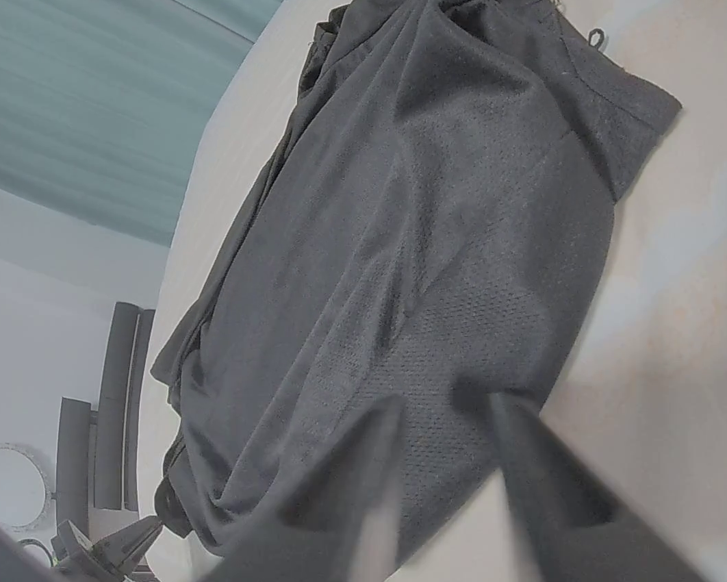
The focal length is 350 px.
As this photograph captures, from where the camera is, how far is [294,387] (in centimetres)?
19.7

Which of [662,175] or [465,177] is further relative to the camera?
[465,177]

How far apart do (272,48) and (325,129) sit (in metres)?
0.587

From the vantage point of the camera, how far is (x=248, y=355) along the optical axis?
0.275 meters

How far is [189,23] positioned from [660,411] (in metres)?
1.804

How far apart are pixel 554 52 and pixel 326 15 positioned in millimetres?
414

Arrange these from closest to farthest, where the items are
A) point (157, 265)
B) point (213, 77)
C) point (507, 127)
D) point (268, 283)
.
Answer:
1. point (507, 127)
2. point (268, 283)
3. point (213, 77)
4. point (157, 265)

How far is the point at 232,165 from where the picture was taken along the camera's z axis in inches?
20.97

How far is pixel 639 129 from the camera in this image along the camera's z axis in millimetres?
76

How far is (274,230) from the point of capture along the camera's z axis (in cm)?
28.1

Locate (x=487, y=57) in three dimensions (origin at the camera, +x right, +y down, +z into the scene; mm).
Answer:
(47, -92, 115)

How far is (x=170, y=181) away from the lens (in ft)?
6.517

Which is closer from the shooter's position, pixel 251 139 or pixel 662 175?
pixel 662 175

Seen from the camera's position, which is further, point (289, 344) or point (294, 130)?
point (294, 130)

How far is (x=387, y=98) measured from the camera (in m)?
0.182

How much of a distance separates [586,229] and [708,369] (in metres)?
0.056

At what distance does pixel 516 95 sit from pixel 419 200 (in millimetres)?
58

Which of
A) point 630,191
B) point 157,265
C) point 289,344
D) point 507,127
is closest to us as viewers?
point 630,191

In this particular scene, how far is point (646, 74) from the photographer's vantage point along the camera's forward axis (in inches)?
3.01

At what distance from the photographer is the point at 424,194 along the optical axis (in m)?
0.141

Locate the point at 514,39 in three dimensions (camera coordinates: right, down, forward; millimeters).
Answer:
(58, -101, 111)

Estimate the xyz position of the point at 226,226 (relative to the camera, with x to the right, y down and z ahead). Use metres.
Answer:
(-0.175, -0.075, 0.442)

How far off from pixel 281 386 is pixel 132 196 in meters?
2.383
